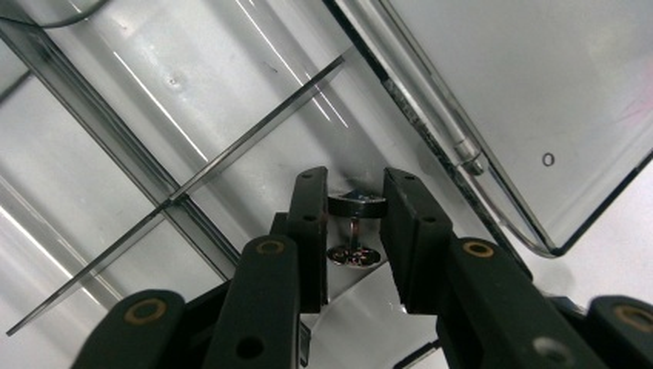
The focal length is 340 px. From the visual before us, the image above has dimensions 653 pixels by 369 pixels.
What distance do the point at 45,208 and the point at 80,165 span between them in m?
0.020

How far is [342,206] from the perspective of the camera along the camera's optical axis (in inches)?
3.43

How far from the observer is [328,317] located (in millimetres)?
120

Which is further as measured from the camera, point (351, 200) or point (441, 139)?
point (351, 200)

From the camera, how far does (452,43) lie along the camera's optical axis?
3.94 inches

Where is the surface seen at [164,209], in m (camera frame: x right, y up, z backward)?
(-0.053, -0.008, -0.110)

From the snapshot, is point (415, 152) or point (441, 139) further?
point (415, 152)

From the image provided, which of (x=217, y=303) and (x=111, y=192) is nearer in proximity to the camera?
(x=217, y=303)

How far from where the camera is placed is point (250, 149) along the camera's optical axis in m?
0.106

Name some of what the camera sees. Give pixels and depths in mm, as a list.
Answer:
- small shiny metal stud [354,205]: 86 mm
- divider [231,157]: 106 mm

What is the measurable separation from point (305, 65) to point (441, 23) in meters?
0.042

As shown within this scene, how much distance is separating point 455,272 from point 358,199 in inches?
1.29

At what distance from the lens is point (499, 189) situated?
6.7 centimetres

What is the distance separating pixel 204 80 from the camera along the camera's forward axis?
101 mm

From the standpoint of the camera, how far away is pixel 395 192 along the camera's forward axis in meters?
0.084

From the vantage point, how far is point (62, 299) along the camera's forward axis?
0.384 feet

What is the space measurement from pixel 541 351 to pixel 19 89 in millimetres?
144

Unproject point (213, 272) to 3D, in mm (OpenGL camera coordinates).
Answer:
(-39, -31, -115)
